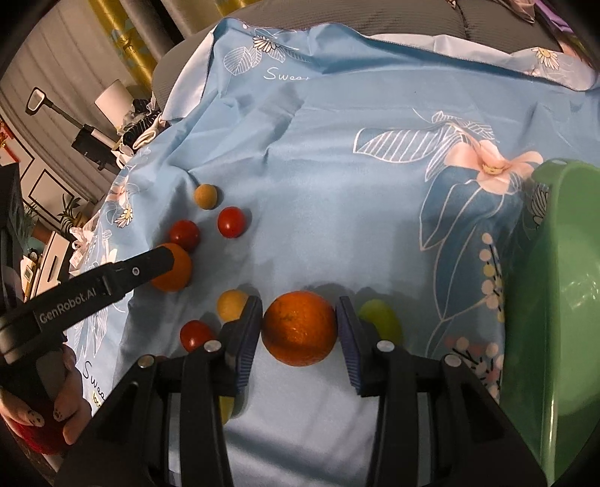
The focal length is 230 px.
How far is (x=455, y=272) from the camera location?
11.2 cm

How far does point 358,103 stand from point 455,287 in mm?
244

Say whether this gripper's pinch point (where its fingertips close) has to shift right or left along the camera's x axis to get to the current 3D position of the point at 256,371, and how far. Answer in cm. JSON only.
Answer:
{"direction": "left", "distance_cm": 3.2}

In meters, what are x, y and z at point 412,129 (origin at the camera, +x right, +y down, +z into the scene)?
(0.093, -0.096, 0.158)

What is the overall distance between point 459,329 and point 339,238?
0.106 m

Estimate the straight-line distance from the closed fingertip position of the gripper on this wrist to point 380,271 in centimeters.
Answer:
5.8

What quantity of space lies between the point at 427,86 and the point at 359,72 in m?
0.130

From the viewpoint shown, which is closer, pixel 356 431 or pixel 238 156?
pixel 356 431

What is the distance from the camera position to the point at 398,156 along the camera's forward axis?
168 millimetres

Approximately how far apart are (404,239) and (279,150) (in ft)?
0.436

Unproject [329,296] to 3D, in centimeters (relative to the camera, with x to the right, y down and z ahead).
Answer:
(1.9, 3.5, 15.2)

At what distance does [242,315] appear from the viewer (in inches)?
3.86

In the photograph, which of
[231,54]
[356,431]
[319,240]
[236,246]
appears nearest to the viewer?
[356,431]

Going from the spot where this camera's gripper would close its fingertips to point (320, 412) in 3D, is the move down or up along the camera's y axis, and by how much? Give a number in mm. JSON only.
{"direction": "down", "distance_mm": 68}

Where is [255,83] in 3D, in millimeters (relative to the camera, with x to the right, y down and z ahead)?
(-87, -307, 354)

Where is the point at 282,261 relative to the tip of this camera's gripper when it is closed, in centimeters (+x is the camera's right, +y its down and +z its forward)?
(-1.6, -2.4, 4.8)

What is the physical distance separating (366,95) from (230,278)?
0.922ft

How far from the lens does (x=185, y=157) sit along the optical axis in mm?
306

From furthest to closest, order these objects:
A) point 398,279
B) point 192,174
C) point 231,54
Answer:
1. point 231,54
2. point 192,174
3. point 398,279

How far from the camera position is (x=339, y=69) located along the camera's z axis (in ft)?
1.068

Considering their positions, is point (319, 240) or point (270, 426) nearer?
point (270, 426)

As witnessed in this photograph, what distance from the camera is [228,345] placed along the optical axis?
0.254 feet

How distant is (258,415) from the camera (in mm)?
123

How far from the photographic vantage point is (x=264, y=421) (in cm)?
12.0

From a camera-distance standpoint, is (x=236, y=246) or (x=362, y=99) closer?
(x=236, y=246)

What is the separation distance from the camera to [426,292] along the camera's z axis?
130 mm

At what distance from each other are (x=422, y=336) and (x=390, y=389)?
0.079 meters
